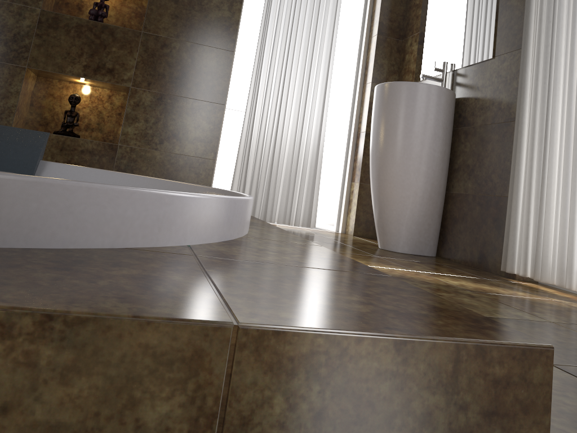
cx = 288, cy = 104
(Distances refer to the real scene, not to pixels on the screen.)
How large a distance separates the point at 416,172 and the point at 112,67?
6.18 feet

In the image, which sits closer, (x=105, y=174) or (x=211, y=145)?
(x=105, y=174)

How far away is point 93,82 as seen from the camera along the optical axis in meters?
3.01

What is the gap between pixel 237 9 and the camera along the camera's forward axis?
3.24 meters

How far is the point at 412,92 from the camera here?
8.53 ft

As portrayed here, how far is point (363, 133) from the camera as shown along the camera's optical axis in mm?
3431

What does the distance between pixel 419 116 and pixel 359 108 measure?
1005mm

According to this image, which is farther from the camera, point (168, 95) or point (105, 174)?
point (168, 95)

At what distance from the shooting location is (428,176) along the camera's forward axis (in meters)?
2.56

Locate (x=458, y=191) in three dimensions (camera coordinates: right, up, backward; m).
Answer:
(0.91, -0.47, -2.61)

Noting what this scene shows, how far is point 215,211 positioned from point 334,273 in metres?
0.26

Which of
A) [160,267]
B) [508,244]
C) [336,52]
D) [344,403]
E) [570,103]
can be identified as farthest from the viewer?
[336,52]

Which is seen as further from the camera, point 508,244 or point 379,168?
point 379,168

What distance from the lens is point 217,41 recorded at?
10.4 ft

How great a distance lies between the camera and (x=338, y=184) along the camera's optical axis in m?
3.58

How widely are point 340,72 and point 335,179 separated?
86 centimetres

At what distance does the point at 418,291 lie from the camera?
27.6 inches

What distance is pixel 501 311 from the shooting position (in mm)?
1330

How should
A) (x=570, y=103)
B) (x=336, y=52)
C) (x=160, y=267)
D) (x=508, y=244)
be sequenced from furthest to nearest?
1. (x=336, y=52)
2. (x=508, y=244)
3. (x=570, y=103)
4. (x=160, y=267)

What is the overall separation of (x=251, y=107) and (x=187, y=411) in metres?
2.75

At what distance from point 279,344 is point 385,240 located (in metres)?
2.31

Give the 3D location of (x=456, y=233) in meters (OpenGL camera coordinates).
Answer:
(0.89, -0.68, -2.56)

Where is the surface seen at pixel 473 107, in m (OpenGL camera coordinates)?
(1.00, -0.02, -2.63)
